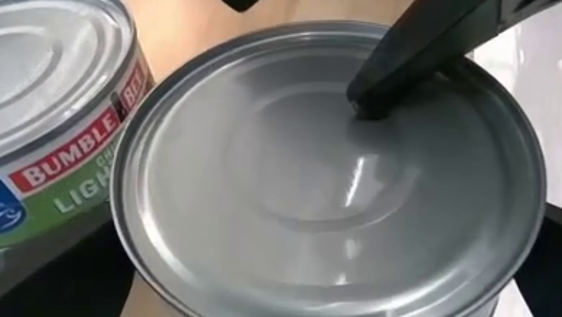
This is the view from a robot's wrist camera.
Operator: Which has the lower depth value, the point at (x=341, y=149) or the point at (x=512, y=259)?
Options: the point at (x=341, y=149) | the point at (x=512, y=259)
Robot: the point at (x=512, y=259)
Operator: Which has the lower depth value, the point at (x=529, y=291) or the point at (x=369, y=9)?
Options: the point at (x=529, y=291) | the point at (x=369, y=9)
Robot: the point at (x=529, y=291)
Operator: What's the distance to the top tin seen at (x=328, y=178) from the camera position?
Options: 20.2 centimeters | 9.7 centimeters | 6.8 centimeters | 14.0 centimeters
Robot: 9.7 centimeters
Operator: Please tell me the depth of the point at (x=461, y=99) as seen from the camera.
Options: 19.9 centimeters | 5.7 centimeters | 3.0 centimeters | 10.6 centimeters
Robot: 10.6 centimeters
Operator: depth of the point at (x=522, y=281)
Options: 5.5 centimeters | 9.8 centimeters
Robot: 9.8 centimeters
